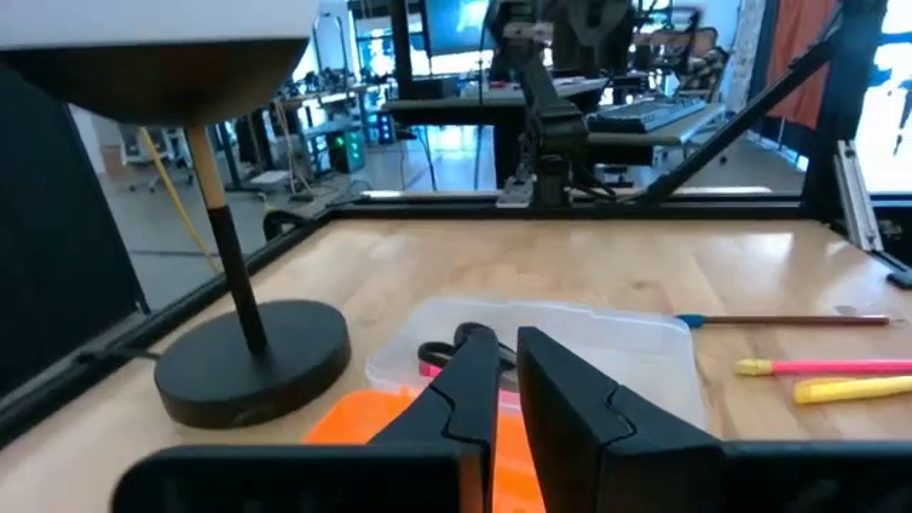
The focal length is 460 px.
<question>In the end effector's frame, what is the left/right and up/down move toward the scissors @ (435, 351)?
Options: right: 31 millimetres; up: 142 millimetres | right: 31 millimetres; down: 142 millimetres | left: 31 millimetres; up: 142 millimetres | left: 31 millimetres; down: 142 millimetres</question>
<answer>left: 31 millimetres; down: 142 millimetres</answer>
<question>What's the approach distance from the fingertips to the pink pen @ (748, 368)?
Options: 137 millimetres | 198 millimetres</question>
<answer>198 millimetres</answer>
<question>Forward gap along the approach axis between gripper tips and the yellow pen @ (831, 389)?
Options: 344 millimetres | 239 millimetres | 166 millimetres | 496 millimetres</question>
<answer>166 millimetres</answer>
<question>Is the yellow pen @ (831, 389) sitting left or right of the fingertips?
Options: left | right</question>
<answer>right</answer>
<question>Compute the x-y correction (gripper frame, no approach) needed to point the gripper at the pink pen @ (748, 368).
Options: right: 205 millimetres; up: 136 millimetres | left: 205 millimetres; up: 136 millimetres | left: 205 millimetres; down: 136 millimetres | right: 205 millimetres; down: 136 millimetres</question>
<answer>right: 205 millimetres; down: 136 millimetres</answer>
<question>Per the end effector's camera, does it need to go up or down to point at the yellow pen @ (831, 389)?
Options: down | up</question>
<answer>down</answer>
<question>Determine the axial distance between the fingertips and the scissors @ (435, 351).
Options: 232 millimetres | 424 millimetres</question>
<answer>232 millimetres</answer>
